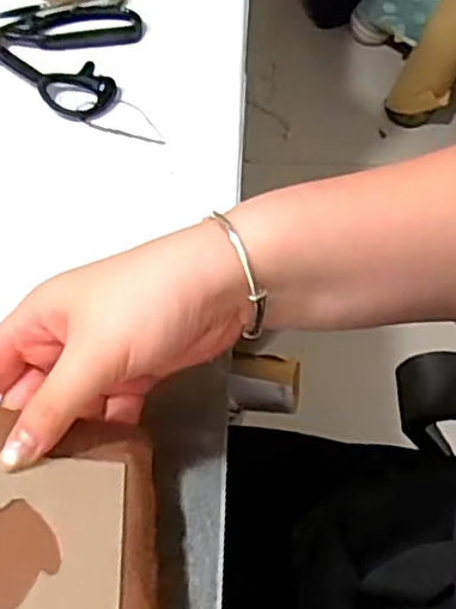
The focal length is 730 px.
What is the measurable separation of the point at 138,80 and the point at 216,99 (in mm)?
65

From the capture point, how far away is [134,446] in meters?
0.362

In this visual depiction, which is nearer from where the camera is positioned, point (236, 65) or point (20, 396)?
point (20, 396)

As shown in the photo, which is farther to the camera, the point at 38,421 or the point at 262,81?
the point at 262,81

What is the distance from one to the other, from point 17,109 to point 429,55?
40.27 inches

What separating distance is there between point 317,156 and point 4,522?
1.251 m

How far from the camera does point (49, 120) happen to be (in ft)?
1.714

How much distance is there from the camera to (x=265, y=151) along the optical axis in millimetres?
1462

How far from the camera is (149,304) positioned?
0.322 metres

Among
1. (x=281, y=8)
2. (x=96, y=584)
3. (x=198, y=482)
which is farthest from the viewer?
(x=281, y=8)

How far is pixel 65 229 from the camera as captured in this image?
20.06 inches

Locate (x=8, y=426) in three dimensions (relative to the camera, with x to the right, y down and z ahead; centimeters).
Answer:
(-9.8, 5.4, 34.3)

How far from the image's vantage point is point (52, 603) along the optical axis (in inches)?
12.29

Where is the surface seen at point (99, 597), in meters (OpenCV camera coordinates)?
(-0.052, 0.119, 0.318)

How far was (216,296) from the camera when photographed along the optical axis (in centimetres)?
33.4

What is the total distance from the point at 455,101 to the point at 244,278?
1344 millimetres

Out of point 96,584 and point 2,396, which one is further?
point 2,396

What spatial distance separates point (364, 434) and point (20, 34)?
2.065 ft

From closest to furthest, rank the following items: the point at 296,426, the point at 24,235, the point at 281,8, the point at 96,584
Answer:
the point at 96,584
the point at 24,235
the point at 296,426
the point at 281,8

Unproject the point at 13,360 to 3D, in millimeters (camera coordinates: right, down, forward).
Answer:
(-99, 25, 347)

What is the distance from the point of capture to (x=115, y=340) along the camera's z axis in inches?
12.58

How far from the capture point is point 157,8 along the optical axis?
580mm

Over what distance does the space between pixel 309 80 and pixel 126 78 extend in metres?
1.011
